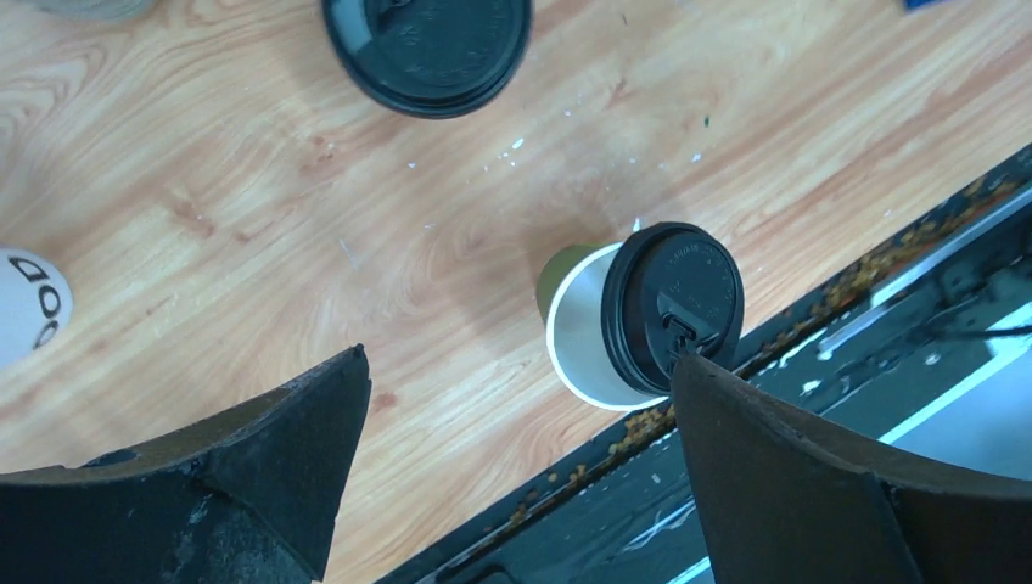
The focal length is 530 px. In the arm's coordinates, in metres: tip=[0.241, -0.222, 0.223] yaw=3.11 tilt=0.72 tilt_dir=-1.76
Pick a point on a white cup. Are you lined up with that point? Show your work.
White cup: at (33, 285)
Going straight down, the gripper lands at: (479, 265)
Error right in the picture ≈ -0.251 m
Error up in the picture ≈ -0.005 m
Picture right, in the arm's axes = (cos(yaw), sin(yaw)) = (cos(3.11), sin(3.11)) = (-1.000, 0.032)
Picture up, in the arm's axes = (-sin(yaw), cos(yaw)) = (-0.032, -1.000)
Move = error right × picture right + error up × picture up = -0.251 × (-1.000, 0.032) + (-0.005) × (-0.032, -1.000) = (0.251, -0.003) m
Goal = tip + move = (0.241, -0.222) + (0.251, -0.003) = (0.492, -0.225) m
Length of the move = √(0.251² + (-0.003)²) = 0.251 m
Lined up (within 0.02 m)? 0.251 ≥ 0.02, so no
